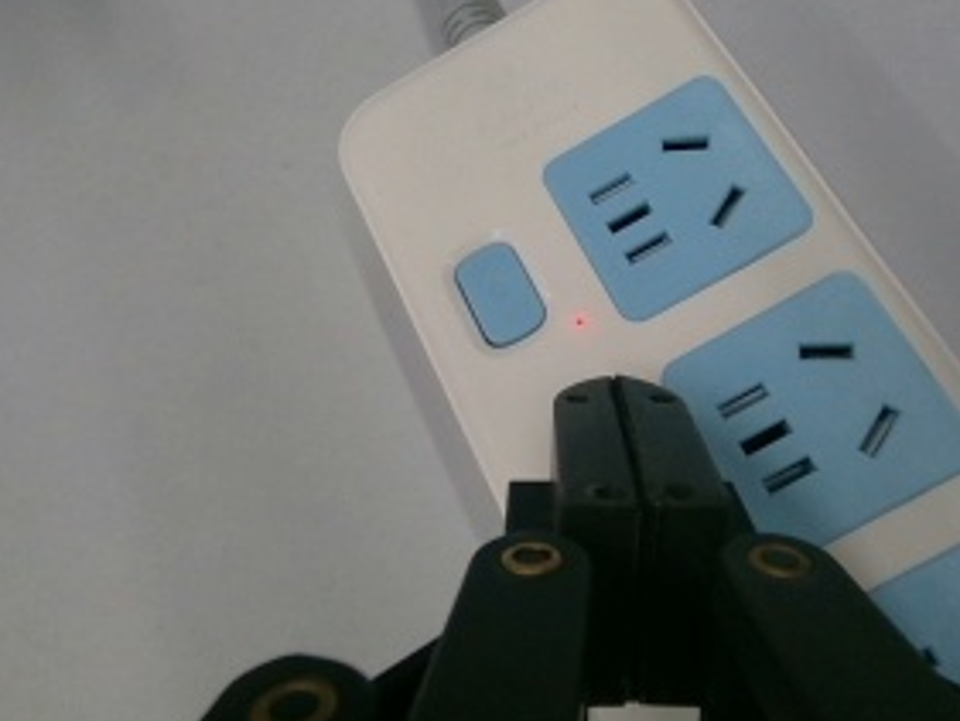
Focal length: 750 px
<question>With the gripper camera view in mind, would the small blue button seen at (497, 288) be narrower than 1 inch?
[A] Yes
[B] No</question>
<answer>[A] Yes</answer>
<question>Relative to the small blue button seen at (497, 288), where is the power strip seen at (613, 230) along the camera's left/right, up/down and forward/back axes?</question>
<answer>right by 0.8 inches / up by 0.4 inches / back by 0.1 inches</answer>
